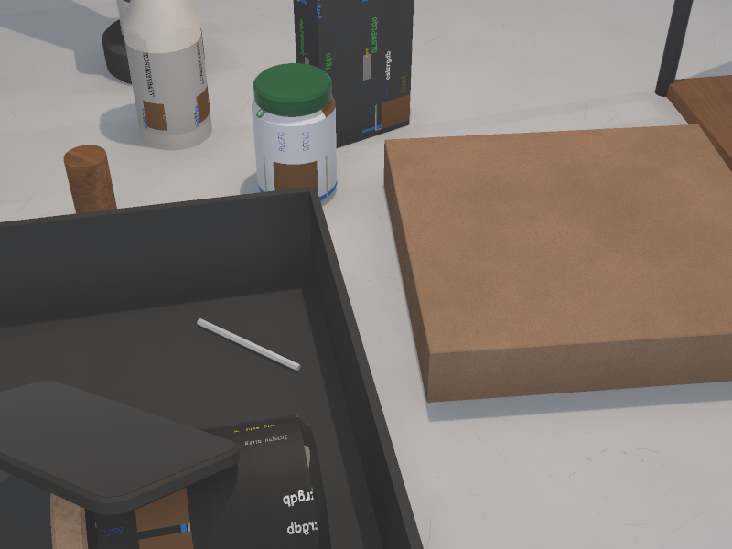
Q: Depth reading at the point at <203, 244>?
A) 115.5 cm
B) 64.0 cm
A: B
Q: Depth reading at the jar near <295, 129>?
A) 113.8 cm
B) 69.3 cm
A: B
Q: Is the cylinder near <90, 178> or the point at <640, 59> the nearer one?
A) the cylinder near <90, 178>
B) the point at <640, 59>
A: A
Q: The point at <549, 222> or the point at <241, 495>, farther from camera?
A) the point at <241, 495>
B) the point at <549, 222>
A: B
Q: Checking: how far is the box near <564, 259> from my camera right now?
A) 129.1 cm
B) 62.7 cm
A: B
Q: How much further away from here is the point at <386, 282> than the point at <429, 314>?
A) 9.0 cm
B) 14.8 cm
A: A
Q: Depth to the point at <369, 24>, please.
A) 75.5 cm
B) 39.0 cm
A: A
